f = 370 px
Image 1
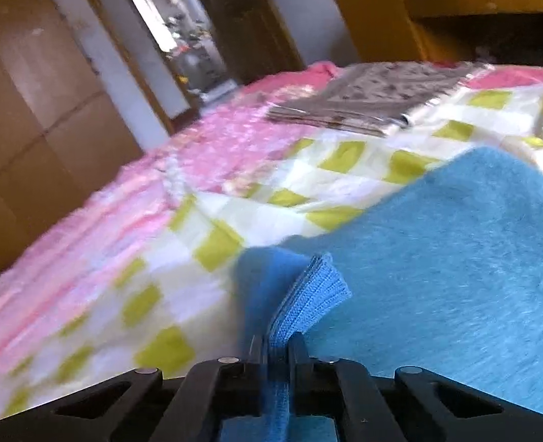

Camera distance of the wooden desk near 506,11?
around 74.9 cm

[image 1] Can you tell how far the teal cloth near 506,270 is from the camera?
around 15.5 cm

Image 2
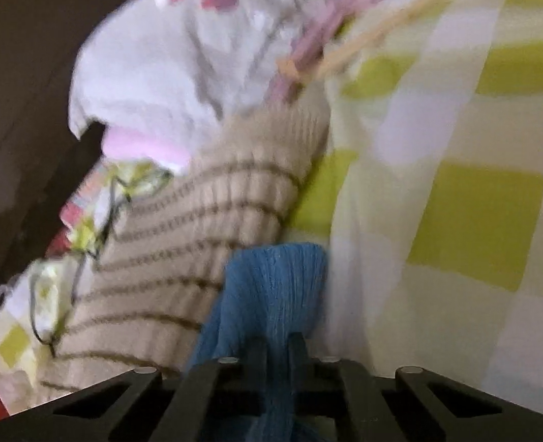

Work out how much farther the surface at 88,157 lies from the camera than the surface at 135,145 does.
around 19.0 cm

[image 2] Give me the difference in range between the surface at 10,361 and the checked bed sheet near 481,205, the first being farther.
around 27.7 cm

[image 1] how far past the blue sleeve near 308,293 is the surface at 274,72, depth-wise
around 246.4 cm

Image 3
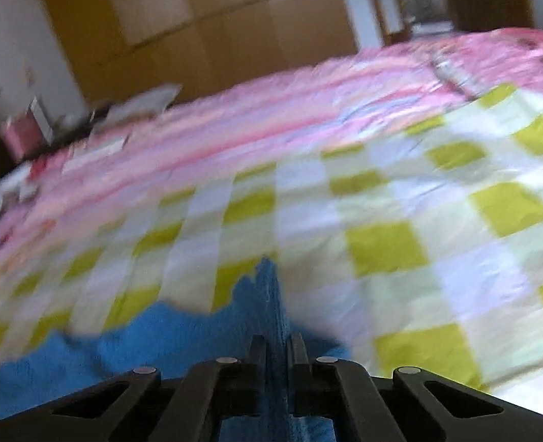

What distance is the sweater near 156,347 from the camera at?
around 24.8 cm

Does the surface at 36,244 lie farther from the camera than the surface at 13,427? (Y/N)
Y

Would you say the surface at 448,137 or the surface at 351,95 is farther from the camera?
the surface at 351,95

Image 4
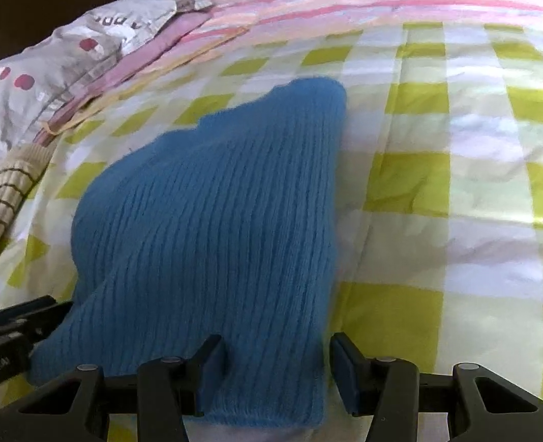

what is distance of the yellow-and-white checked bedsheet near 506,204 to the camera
around 20.7 cm

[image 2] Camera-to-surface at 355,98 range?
around 26.7 cm

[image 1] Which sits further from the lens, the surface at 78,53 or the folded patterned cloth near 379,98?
the surface at 78,53

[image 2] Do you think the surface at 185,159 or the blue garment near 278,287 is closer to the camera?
the blue garment near 278,287

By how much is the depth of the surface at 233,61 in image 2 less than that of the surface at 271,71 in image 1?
230.0 cm

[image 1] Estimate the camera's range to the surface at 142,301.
around 41.6 cm

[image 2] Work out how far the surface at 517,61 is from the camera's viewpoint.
around 18.3 cm

